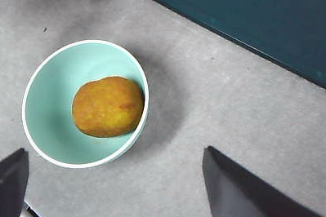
Does the teal bowl at (41,114) appear on the left or right relative to the tool tip?
left
What lateral offset separates the orange-brown fruit at (109,107) from the gripper's fingertips, in centimetres?
0.5 centimeters left
How far ahead of your fingertips is the teal bowl at (41,114), counting only the way the gripper faces, in centimetres?
21.4 centimeters
